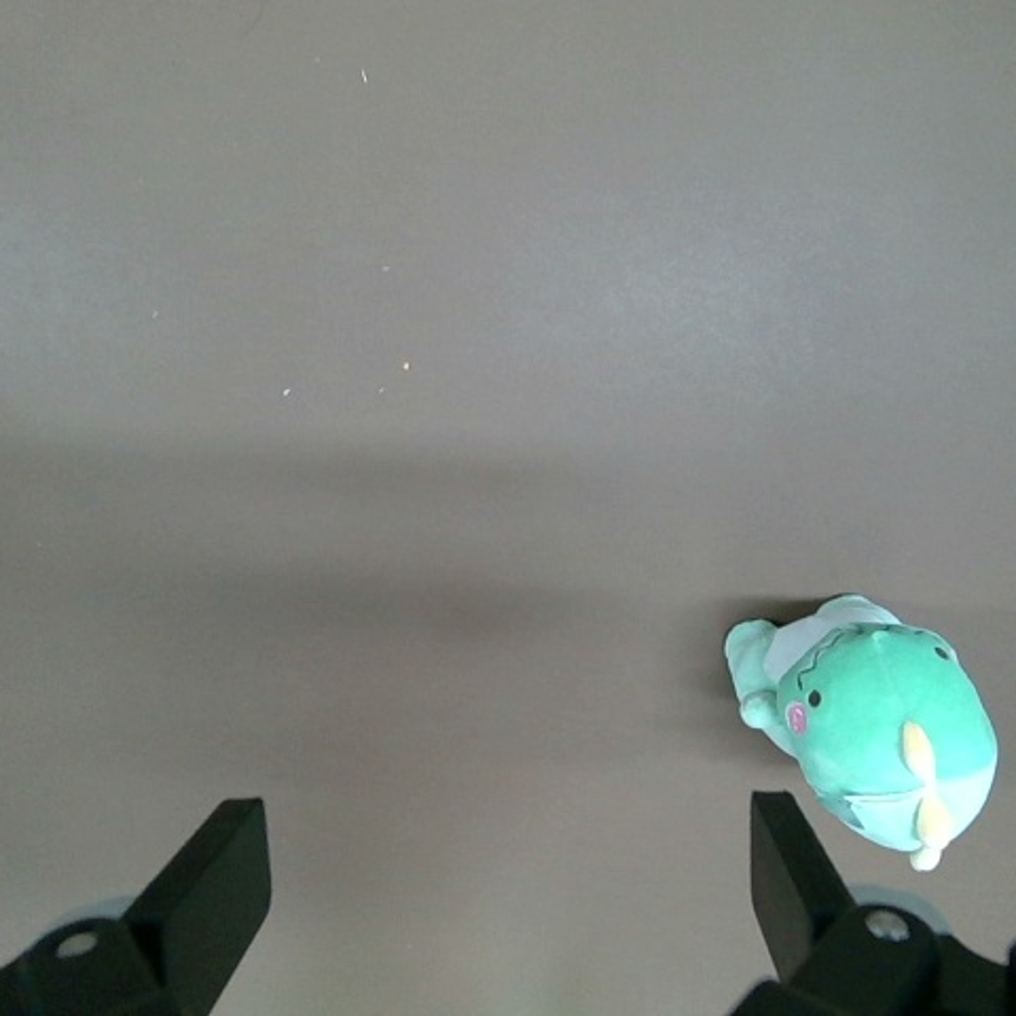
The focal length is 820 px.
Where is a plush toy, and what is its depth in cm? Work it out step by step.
Position in the image: (866, 697)
Edges: (805, 777), (942, 639)
Apparent size = sqrt((942 - 805)**2 + (777 - 639)**2) = 194 px
Physical size ~ 9.9 cm
Distance from the camera = focal length * physical size / apparent size = 820 * 9.9 / 194 = 41.8 cm
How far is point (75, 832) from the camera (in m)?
0.601
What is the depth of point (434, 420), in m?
0.543
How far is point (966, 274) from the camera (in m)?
0.520
